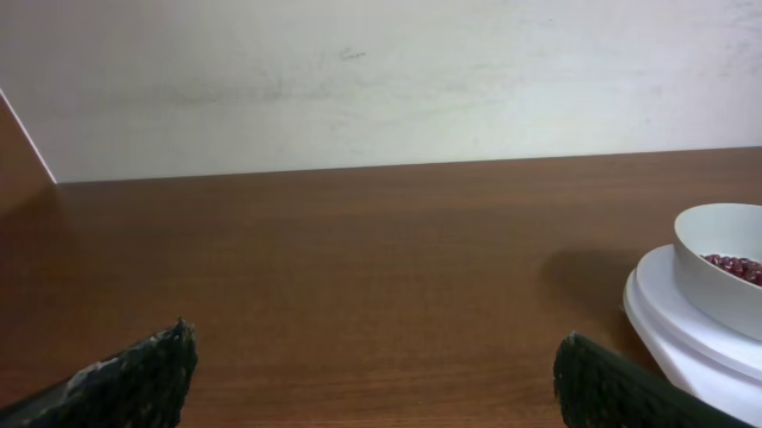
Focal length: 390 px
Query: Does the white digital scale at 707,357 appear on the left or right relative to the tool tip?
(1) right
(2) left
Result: 1
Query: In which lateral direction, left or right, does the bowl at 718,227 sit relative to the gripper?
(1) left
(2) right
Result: 2
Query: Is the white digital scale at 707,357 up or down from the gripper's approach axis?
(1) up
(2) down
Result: 2
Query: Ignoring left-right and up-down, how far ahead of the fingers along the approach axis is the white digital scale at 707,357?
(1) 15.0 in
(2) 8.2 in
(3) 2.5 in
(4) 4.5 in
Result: 4
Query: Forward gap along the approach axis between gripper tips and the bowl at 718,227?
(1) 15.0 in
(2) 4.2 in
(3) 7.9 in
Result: 3
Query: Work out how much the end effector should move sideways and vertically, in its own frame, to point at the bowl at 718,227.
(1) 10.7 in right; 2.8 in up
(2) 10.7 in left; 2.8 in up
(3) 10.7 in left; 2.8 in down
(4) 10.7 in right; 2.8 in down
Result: 4
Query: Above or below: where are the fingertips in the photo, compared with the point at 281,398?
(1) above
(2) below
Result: 1
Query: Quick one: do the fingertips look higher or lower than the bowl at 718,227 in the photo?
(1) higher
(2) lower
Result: 2
